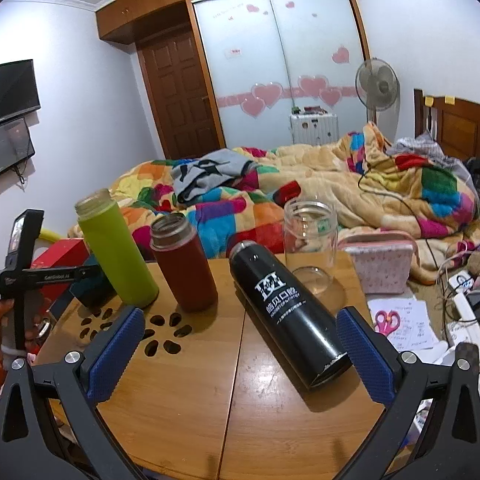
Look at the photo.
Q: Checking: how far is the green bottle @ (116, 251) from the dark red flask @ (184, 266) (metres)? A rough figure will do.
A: Straight line: 0.10 m.
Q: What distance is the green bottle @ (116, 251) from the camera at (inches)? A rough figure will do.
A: 11 in from the camera.
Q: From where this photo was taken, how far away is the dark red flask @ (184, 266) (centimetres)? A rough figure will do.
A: 26 cm from the camera.
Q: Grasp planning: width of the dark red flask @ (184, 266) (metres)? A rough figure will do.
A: Maybe 0.06 m.
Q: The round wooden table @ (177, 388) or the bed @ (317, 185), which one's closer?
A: That would be the round wooden table.
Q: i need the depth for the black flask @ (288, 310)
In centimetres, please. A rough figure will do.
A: Close to 21 cm.
